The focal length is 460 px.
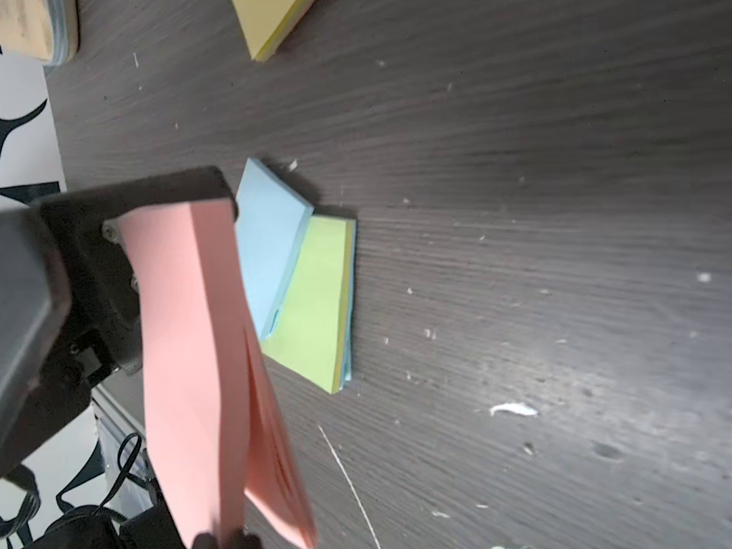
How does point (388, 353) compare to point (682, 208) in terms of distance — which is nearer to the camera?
point (682, 208)

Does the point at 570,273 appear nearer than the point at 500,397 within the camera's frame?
Yes

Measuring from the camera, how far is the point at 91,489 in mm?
614

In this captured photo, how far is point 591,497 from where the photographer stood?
0.171 metres

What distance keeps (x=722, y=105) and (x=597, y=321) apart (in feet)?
0.184

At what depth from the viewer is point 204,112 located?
0.265m

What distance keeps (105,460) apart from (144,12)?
1.987 ft

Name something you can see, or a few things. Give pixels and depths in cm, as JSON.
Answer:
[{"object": "top page", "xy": [190, 379], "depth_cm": 8.6}]

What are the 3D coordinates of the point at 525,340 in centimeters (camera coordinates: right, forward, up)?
(5.0, 17.3, -2.1)

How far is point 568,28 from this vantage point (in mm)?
148

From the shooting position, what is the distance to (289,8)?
192 mm

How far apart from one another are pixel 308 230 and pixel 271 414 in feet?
0.439

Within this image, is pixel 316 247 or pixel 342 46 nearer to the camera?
pixel 342 46

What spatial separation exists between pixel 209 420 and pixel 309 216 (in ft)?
0.464

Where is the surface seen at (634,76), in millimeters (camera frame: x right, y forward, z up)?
(64, 142, 46)

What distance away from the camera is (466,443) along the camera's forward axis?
0.197 metres

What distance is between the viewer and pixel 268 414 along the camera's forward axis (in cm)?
9.2

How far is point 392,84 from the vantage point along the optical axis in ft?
0.601
